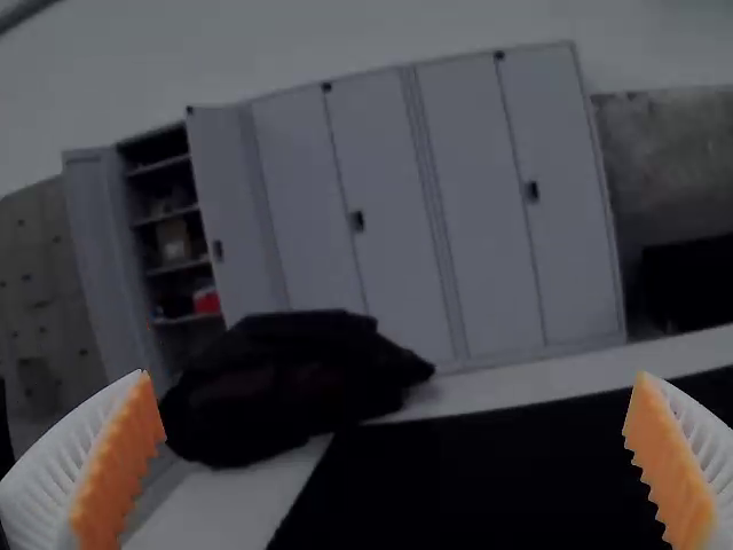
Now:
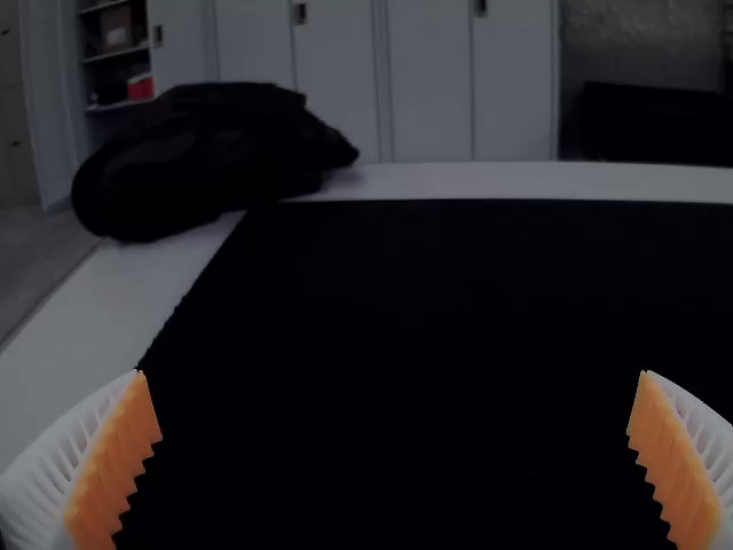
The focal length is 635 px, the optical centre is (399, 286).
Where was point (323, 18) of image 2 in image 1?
[381, 223]
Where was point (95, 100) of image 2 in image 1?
[161, 313]
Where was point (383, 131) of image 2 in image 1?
[454, 332]
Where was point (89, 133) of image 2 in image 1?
[160, 347]
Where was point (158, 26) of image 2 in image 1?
[217, 242]
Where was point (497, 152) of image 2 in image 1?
[568, 337]
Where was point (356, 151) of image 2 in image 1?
[432, 367]
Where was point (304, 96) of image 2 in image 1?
[375, 321]
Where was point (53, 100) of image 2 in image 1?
[118, 313]
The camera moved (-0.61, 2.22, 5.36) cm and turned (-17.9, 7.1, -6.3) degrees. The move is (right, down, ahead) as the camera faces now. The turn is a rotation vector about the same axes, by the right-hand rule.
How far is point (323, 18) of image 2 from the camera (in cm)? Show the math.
Same point in image 1: (381, 223)
Lens distortion: too large to triangulate
Estimated depth ≈ 322.6 cm
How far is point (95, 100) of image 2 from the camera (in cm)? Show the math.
Same point in image 1: (161, 313)
Lens distortion: too large to triangulate
Estimated depth ≈ 368.1 cm
